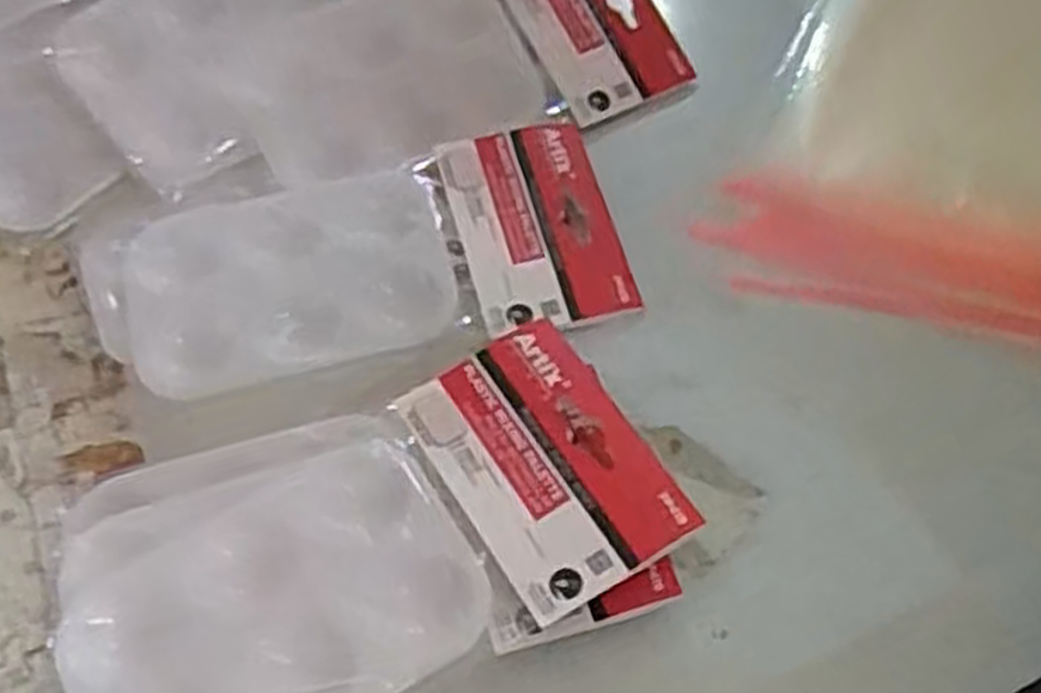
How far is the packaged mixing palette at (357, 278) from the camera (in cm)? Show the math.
Opposite edges: (99, 333), (612, 217)
True size ≈ 21.4 cm
Size in pixels = sqrt((612 - 99)^2 + (333 - 217)^2) = 526 px
Focal length ≈ 1040 px
Distance = focal length * true size / size in pixels = 1040 * 21.4 / 526 = 42.3 cm
